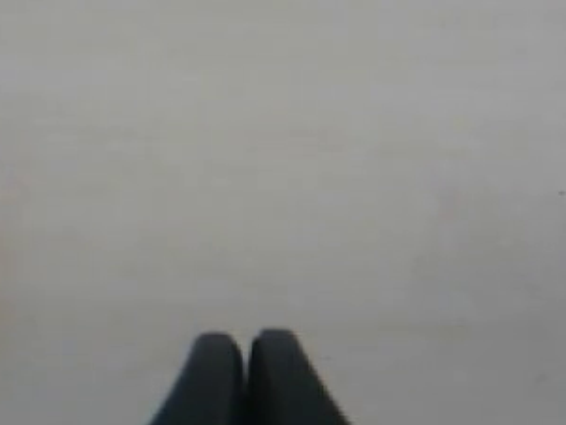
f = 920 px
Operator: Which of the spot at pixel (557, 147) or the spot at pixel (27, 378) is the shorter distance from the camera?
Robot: The spot at pixel (27, 378).
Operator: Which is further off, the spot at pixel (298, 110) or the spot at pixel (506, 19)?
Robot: The spot at pixel (506, 19).
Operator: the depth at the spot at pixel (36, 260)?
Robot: 0.382 m.
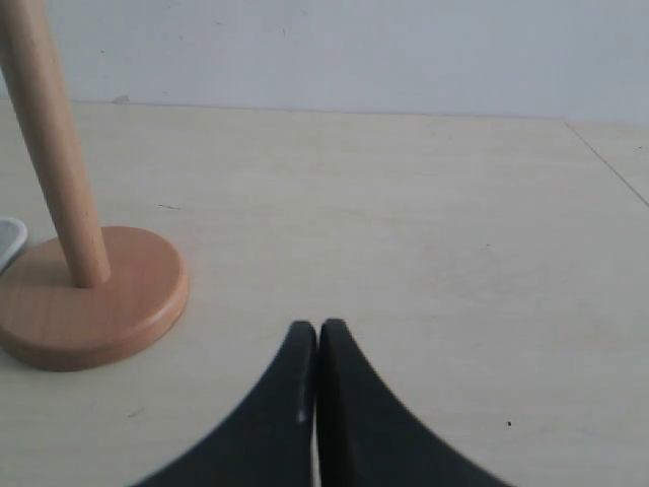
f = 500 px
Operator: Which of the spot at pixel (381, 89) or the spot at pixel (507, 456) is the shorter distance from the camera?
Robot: The spot at pixel (507, 456).
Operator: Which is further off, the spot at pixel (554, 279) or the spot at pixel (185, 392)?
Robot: The spot at pixel (554, 279).
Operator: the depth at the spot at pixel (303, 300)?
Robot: 0.370 m.
